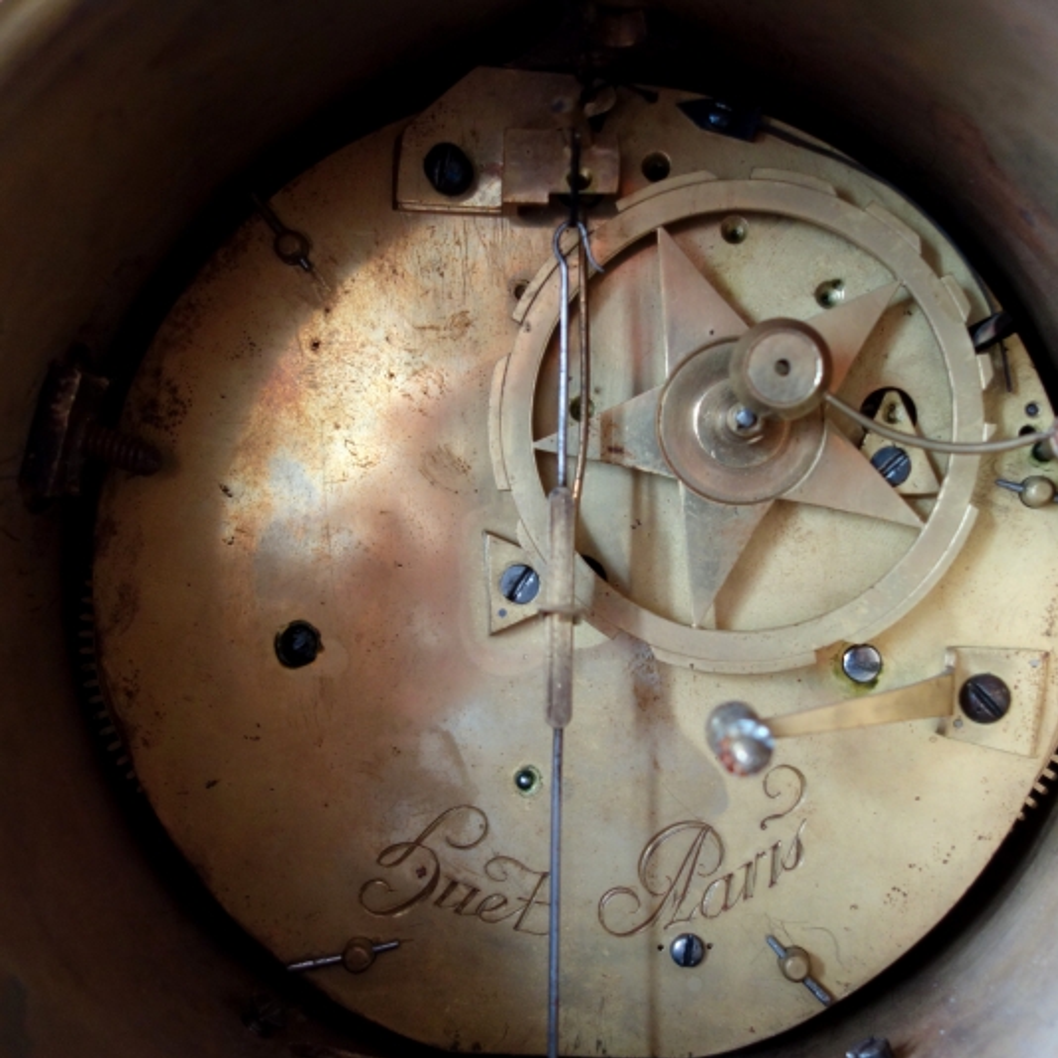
Measure the width of the circular brass plate from the image. [metres]
0.083 m or so.

